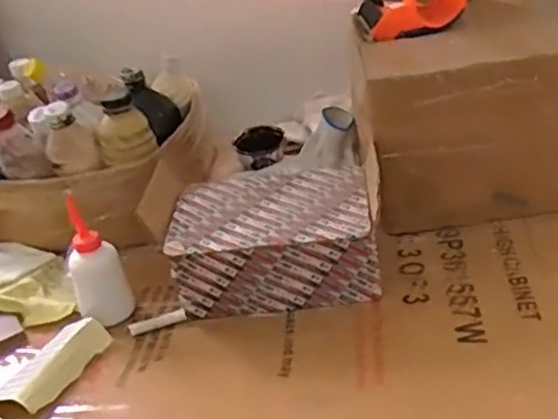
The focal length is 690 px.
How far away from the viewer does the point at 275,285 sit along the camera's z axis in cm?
76.5

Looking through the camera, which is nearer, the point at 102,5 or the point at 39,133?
the point at 39,133

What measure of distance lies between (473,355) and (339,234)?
183mm

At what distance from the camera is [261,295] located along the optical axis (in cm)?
77.6

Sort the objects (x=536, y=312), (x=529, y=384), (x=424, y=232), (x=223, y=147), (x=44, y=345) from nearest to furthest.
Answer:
(x=529, y=384) → (x=536, y=312) → (x=44, y=345) → (x=424, y=232) → (x=223, y=147)

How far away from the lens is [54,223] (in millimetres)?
937

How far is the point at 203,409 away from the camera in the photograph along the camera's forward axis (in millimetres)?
693

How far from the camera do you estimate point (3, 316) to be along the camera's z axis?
32.45 inches

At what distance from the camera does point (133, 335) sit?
0.785 m

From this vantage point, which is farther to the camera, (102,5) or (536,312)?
(102,5)

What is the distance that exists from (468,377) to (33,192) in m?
0.561

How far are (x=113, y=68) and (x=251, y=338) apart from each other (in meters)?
0.438

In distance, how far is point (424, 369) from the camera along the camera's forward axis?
2.253ft

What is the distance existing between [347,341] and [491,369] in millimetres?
152

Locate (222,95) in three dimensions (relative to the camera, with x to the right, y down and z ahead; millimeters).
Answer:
(-82, -167, 1017)

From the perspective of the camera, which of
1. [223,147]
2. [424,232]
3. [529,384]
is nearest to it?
[529,384]

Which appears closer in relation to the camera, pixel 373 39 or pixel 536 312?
pixel 536 312

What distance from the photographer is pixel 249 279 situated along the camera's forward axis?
2.482 feet

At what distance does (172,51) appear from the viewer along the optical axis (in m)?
0.950

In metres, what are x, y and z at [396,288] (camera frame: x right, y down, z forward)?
(0.135, 0.091, 0.787)

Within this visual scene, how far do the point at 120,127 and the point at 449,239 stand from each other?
42.0 centimetres

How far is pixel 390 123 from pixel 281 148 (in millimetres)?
287

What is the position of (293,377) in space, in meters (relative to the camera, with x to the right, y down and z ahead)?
(0.015, 0.170, 0.709)
